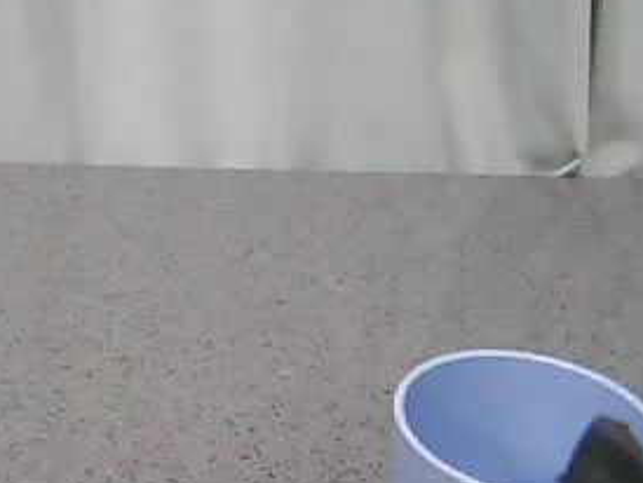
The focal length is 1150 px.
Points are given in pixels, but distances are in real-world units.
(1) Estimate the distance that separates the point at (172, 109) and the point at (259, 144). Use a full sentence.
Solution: The 3D distance between the point at (172, 109) and the point at (259, 144) comes to 6.3 cm.
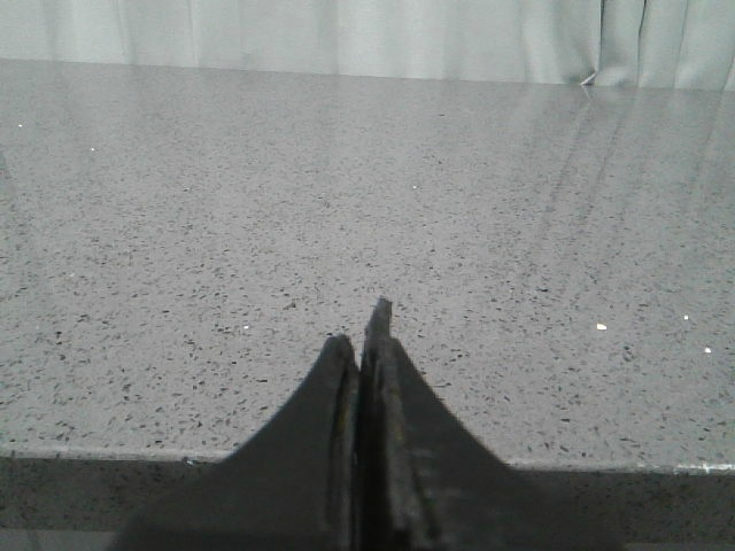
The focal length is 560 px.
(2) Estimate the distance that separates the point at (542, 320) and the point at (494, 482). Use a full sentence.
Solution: The 3D distance between the point at (542, 320) and the point at (494, 482) comes to 20.6 cm.
